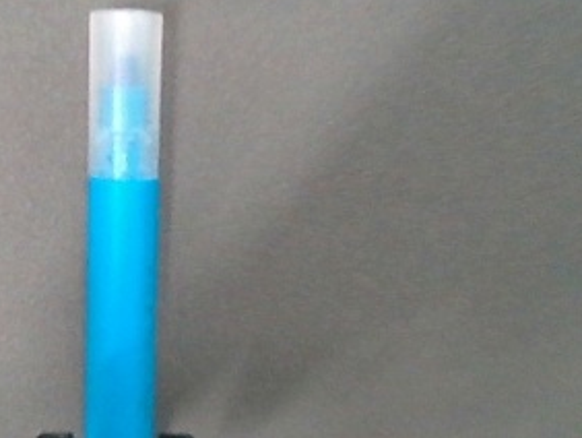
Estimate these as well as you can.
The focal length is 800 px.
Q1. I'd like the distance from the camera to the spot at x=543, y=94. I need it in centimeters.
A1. Estimated at 19.2 centimeters.

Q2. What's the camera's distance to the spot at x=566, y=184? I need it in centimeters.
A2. Depth: 19.6 centimeters.

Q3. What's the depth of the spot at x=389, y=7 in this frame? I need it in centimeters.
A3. 18.0 centimeters, roughly.

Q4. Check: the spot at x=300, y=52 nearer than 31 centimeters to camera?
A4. Yes

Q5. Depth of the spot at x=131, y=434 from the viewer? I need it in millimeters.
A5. Depth: 161 millimeters.

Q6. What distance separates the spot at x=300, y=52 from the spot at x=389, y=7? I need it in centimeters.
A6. Close to 2.2 centimeters.

